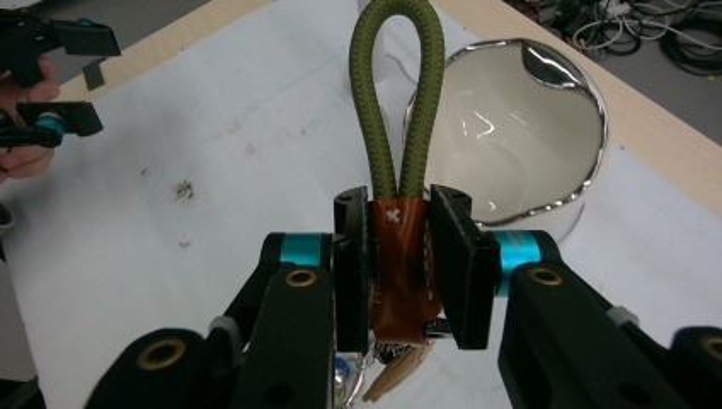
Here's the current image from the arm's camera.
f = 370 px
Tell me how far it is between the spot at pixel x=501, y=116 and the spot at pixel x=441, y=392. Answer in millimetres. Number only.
209
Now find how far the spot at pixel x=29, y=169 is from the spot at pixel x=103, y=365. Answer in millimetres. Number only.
173
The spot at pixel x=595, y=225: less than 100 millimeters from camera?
No.
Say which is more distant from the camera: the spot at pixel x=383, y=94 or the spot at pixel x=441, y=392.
spot at pixel x=383, y=94
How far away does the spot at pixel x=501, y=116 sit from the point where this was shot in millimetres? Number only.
288
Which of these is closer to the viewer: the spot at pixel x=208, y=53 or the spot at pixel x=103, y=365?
spot at pixel x=103, y=365
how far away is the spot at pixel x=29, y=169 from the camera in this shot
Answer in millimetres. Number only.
306
